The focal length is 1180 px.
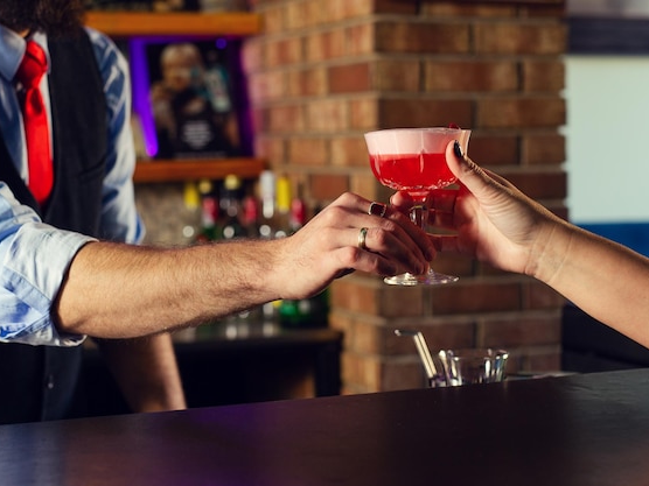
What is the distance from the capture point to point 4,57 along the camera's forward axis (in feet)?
6.19

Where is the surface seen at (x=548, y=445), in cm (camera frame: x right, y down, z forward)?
(22, 20, 118)

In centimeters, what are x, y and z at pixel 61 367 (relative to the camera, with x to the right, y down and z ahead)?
(-44, 21, 199)

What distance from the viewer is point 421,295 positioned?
286 cm

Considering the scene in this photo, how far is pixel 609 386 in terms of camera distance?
147 cm

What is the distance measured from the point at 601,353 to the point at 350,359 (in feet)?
2.05

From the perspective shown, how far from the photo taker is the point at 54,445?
123 cm

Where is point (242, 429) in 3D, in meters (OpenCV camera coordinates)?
(-0.09, 0.20, 1.28)

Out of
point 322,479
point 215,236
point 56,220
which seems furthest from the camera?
point 215,236

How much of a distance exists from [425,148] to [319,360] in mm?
1556

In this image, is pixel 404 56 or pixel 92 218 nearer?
pixel 92 218

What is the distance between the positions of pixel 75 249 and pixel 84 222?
49 cm

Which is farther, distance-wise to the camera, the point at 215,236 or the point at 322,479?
the point at 215,236

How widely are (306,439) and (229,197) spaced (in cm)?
218

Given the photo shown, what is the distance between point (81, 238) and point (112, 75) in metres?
0.67

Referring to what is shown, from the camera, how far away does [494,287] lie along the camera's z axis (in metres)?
2.95

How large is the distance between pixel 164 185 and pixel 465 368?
1963mm

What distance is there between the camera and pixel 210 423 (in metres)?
1.31

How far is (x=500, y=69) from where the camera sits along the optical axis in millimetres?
2914

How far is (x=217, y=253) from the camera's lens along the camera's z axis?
1485 millimetres

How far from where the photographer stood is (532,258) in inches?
57.7

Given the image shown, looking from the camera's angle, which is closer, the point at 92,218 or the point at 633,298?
the point at 633,298

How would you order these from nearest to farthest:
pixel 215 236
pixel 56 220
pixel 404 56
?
pixel 56 220, pixel 404 56, pixel 215 236
